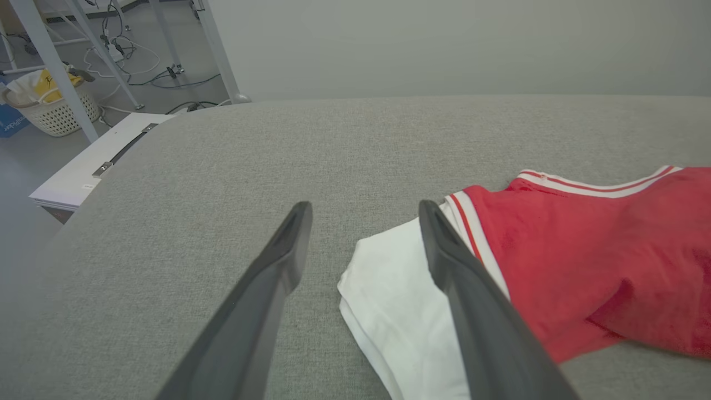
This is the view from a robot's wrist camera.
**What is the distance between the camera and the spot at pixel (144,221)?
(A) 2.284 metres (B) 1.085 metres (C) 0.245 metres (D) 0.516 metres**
(C) 0.245 metres

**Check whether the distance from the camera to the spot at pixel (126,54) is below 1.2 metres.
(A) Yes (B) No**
(B) No

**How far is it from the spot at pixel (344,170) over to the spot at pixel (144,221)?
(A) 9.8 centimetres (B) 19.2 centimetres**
(B) 19.2 centimetres

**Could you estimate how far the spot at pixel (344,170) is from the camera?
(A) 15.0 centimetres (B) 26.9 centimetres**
(B) 26.9 centimetres

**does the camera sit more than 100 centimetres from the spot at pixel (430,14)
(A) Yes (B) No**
(B) No

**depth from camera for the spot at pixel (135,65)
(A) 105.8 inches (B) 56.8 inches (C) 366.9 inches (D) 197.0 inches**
(B) 56.8 inches

